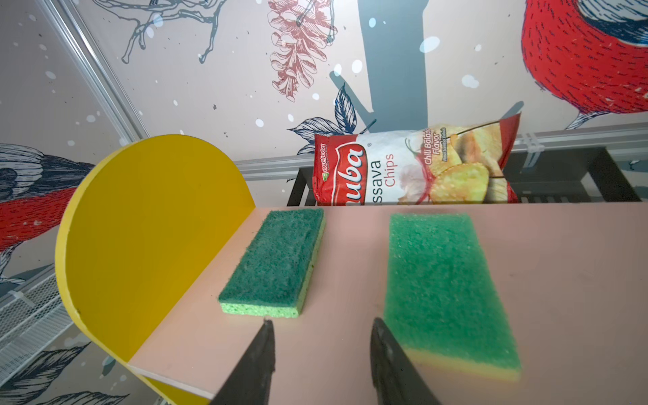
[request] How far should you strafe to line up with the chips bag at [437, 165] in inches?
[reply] 5.8 right
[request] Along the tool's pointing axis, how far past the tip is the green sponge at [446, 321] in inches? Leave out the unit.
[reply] 1.1
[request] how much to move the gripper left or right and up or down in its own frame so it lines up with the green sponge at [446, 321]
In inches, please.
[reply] 3.0 right, then 1.4 down
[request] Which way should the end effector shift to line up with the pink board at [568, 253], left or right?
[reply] right
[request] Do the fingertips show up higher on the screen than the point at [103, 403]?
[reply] yes
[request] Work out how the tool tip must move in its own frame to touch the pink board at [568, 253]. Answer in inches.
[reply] 7.5 right, then 1.0 down, then 2.9 forward
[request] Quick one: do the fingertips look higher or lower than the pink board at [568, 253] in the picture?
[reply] lower
